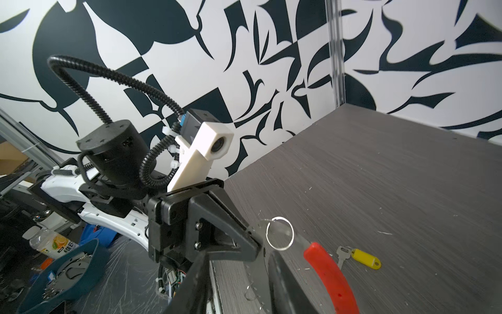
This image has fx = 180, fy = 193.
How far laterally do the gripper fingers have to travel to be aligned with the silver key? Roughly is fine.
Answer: Right 22 cm.
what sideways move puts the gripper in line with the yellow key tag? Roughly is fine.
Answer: Right 24 cm.
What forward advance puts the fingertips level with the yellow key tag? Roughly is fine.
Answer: 16 cm.
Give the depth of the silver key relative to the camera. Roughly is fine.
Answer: 37 cm.
